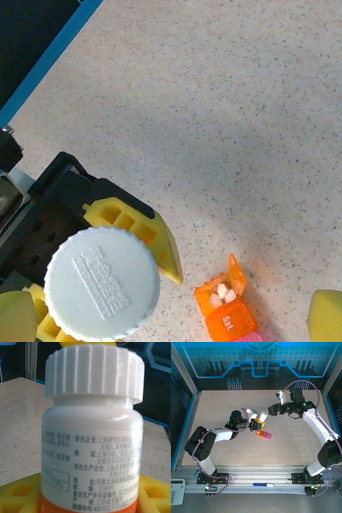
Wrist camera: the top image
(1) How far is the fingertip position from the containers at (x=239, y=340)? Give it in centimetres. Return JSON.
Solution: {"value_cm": 23.9}
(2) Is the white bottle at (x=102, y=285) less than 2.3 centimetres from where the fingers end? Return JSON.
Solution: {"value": false}
